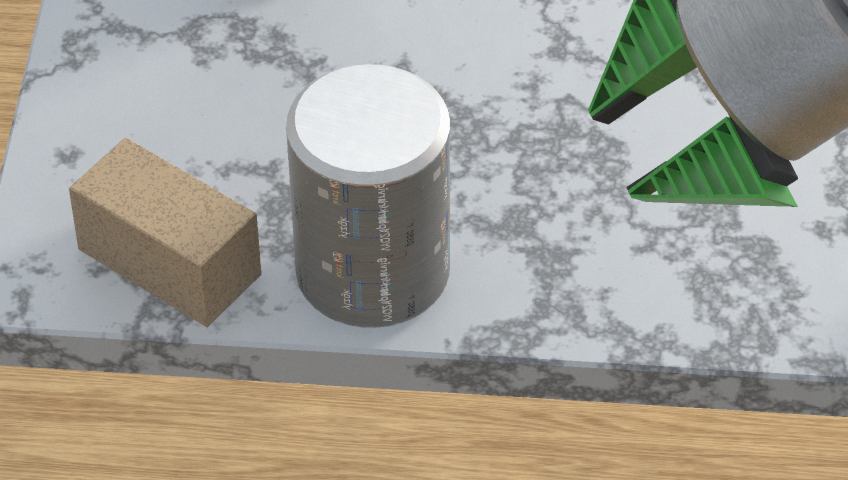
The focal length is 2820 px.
measured depth of the can at pixel x=370, y=194: 4 ft
viewer distance to the box at pixel x=166, y=231: 4 ft
the spot at x=416, y=28 distance from lens: 5 ft
the spot at x=215, y=171 distance from viewpoint: 5 ft
closer one (the spot at x=372, y=51, the spot at x=360, y=195): the spot at x=360, y=195
viewer distance to the spot at x=120, y=246: 4 ft
